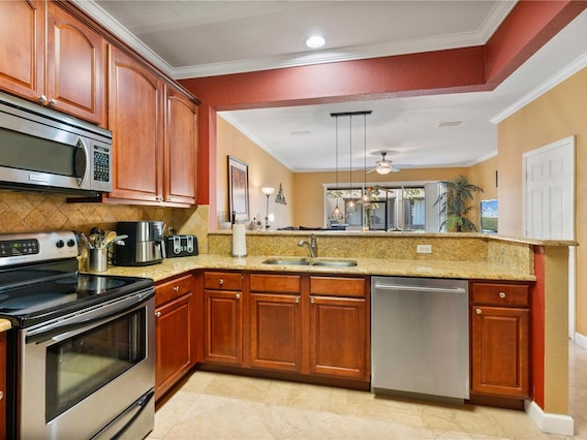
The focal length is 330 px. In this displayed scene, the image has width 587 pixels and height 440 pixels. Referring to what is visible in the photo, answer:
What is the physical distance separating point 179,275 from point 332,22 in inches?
82.6

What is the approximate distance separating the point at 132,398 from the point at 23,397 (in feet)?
2.09

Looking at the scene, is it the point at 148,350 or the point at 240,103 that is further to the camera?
the point at 240,103

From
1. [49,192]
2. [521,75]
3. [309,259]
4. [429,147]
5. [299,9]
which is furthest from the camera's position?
[429,147]

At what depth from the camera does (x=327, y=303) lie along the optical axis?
2288 millimetres

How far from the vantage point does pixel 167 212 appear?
3.11 meters

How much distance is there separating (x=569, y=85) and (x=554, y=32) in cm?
180

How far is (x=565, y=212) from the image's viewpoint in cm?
336

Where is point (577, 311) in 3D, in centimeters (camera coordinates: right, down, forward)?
(275, 89, 327)

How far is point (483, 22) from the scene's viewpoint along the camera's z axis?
2364mm

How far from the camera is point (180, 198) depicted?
2758mm

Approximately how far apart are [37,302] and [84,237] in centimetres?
77

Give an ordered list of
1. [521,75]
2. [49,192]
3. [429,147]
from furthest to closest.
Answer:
[429,147] → [521,75] → [49,192]

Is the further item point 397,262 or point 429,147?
point 429,147

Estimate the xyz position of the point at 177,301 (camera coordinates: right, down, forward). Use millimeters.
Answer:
(-796, 553, 2203)

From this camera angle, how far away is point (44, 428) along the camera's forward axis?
123 centimetres

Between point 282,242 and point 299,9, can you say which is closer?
point 299,9

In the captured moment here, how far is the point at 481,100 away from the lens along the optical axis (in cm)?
405

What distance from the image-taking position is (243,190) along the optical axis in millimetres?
4783

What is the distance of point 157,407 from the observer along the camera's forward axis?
208cm

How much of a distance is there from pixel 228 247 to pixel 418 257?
65.2 inches

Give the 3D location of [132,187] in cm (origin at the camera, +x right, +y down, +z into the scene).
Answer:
(-109, -22, 218)

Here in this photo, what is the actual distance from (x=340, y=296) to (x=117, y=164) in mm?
1715
